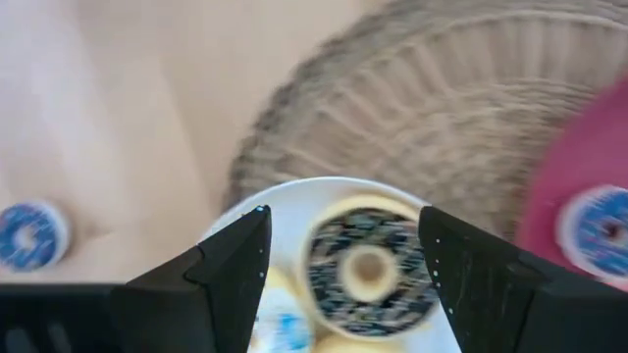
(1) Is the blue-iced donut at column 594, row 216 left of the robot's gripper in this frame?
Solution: no
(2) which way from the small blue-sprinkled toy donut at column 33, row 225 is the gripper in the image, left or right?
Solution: right
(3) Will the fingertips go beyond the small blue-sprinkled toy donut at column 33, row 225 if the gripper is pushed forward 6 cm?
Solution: no
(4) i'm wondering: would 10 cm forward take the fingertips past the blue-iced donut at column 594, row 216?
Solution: yes
